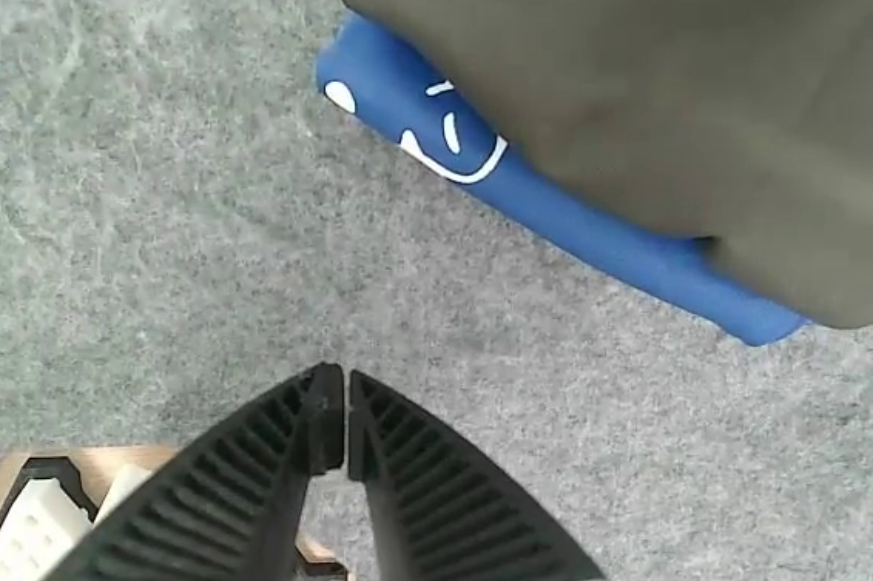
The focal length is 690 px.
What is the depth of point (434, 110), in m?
0.18
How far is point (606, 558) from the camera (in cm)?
28.4
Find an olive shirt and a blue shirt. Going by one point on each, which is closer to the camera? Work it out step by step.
Olive shirt: at (628, 73), depth ≈ 15.3 cm
Blue shirt: at (582, 225), depth ≈ 18.1 cm
Depths: 15.3 < 18.1
Closer: olive shirt
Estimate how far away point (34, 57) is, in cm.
20.8
